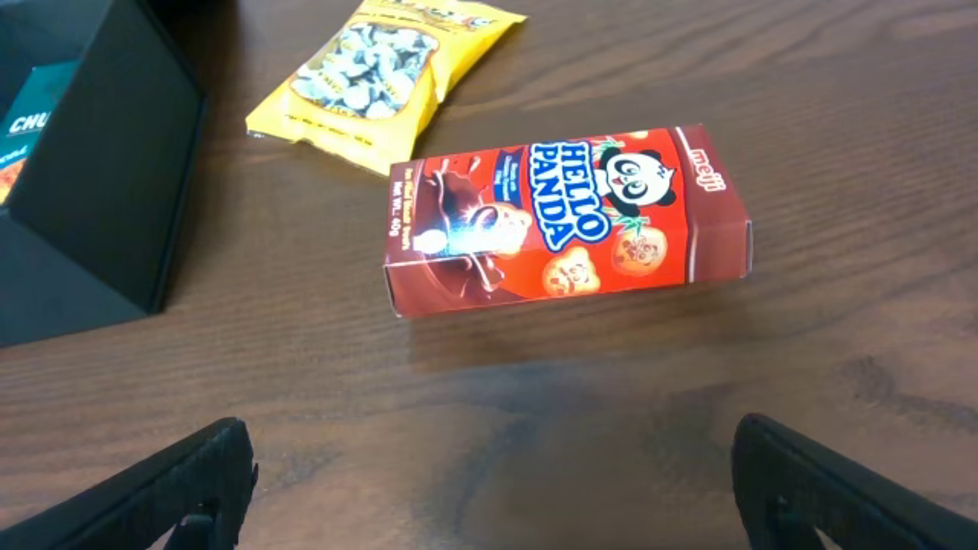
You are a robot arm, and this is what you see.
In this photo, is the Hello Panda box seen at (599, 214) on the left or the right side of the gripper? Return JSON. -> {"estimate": "right"}
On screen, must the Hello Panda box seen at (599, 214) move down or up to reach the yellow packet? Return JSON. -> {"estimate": "up"}
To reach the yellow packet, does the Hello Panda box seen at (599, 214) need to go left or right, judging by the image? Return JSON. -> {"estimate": "left"}
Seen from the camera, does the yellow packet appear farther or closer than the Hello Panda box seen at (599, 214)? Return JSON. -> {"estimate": "farther"}
